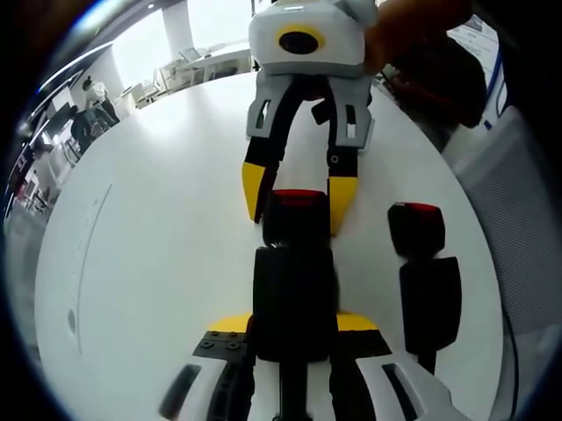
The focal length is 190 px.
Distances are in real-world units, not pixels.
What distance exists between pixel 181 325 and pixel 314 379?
0.111m

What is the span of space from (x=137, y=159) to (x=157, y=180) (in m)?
0.113

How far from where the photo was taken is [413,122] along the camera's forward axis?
0.258 m

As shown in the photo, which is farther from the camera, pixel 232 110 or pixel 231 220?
pixel 232 110

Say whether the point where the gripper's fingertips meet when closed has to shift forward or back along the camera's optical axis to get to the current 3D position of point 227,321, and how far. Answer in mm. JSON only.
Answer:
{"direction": "back", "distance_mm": 26}

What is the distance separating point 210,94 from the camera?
332mm

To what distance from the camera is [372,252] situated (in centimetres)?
14.3

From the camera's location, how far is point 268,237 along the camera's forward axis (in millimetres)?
132

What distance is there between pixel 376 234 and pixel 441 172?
16.9 cm

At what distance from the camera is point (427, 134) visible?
0.802 ft

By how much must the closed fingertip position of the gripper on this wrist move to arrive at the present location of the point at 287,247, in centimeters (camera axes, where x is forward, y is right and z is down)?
(0.4, -0.5, -4.4)

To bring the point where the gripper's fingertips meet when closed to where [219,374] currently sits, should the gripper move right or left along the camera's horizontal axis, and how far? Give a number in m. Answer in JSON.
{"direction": "left", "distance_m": 0.029}

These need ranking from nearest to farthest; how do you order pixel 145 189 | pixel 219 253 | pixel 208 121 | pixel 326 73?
pixel 326 73 < pixel 219 253 < pixel 145 189 < pixel 208 121

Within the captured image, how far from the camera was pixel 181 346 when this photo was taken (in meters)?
0.107

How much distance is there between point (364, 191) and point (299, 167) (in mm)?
72

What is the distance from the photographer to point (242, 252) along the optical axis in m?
0.147

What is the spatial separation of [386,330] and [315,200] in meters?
0.115

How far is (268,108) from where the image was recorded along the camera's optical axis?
0.420ft

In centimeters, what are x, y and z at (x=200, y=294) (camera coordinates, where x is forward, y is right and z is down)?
(13.0, -7.1, 5.6)

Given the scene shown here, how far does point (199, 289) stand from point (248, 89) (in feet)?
1.319

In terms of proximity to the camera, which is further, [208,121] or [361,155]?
[208,121]

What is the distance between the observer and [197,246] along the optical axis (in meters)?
0.150

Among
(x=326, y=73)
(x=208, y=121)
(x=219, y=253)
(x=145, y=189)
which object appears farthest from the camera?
(x=208, y=121)

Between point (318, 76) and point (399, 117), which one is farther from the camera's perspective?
point (399, 117)

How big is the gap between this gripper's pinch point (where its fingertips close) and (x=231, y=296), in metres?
0.050

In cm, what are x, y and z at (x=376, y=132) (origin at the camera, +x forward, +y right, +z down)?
(22.8, 12.7, -13.7)

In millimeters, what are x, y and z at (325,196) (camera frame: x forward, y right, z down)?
(136, 27, -22)
